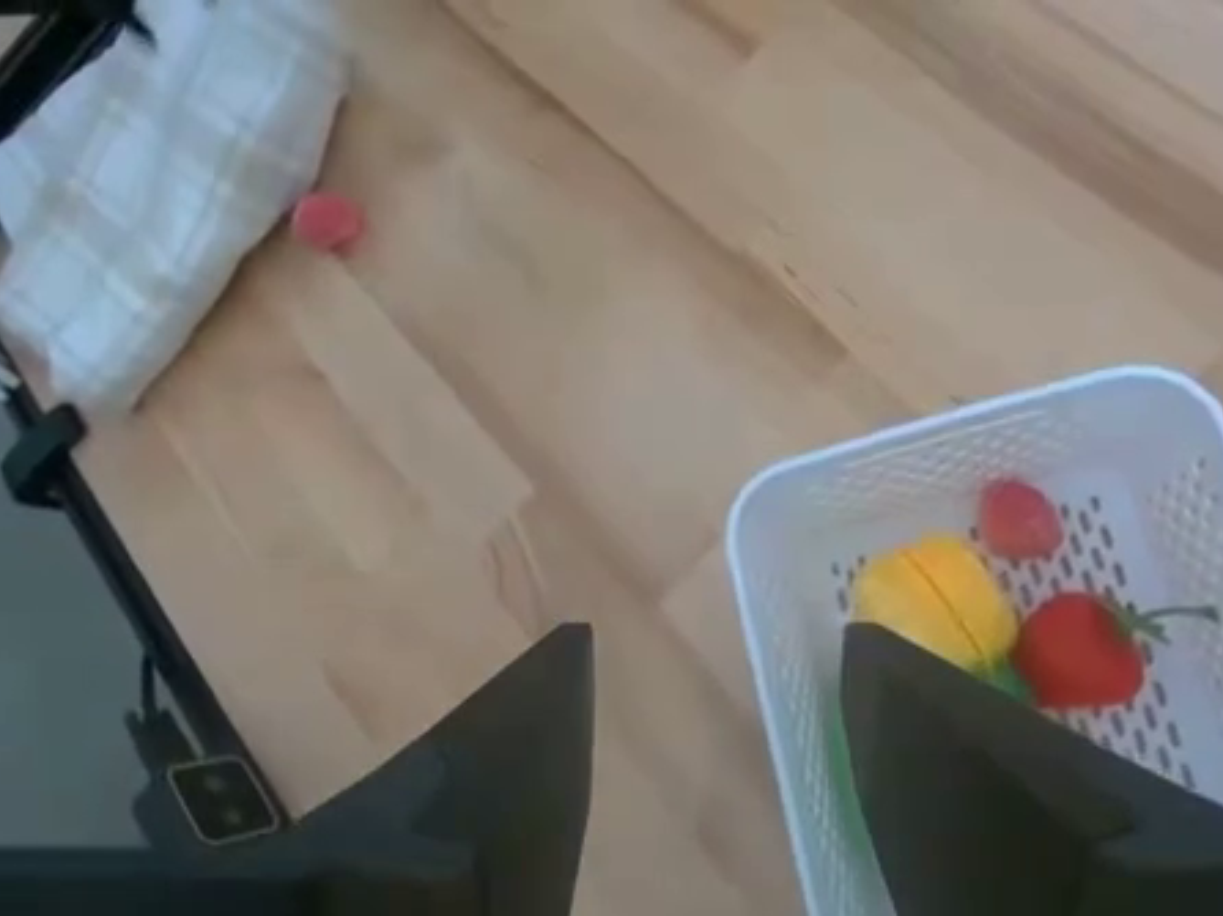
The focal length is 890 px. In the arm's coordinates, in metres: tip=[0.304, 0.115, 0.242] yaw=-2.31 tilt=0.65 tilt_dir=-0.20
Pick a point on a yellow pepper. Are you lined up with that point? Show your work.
Yellow pepper: pixel (930, 593)
Where the gripper would land, going straight down: (916, 666)
Gap right in the image: about 0.010 m
Gap up in the image: about 0.024 m
Image right, in the arm's axes = (cos(yaw), sin(yaw)) = (cos(-2.31), sin(-2.31)) = (-0.674, -0.739)
Image up, in the arm's axes = (-sin(yaw), cos(yaw)) = (0.739, -0.674)
Move = gap right * image right + gap up * image up = 0.010 * (-0.674, -0.739) + 0.024 * (0.739, -0.674) = (0.011, -0.024) m
New position = tip + move = (0.304, 0.115) + (0.011, -0.024) = (0.315, 0.091) m
Length of the move = sqrt(0.011^2 + (-0.024)^2) = 0.026 m
Lined up (within 0.02 m)? 0.026 >= 0.02, so no
